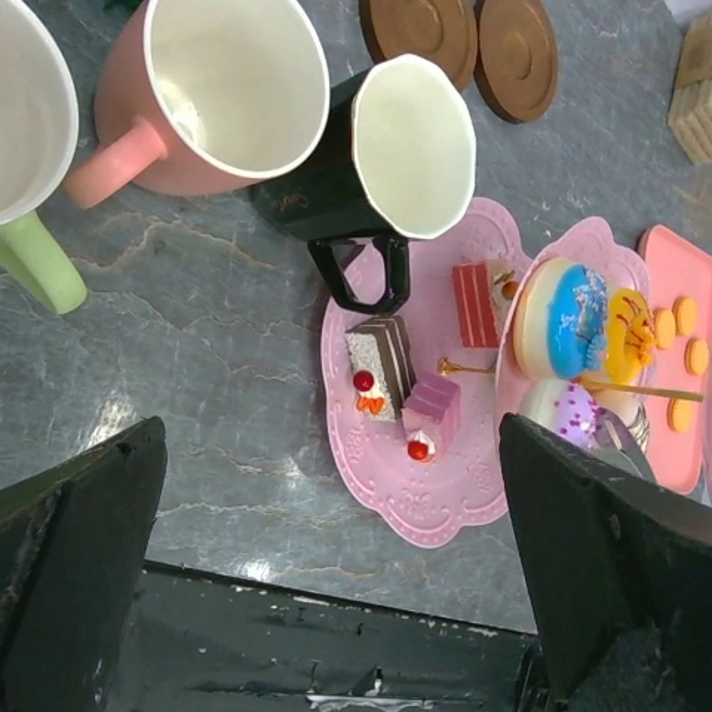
Relative to where the dark mug at [386, 178] is in the frame, is the pink tray at [426, 503] up or down?
=> down
To back the gripper away from the dark mug at [386, 178] along the image's horizontal axis, should it move left or right?
=> left
Would a robot that picked up the pink tray at [426, 503] and carried it to the pink mug at [212, 97] need to move it farther from the camera or closer to the camera?
=> closer
Is the dark mug at [386, 178] to the left or right of the pink mug at [212, 97] in the image?
=> right
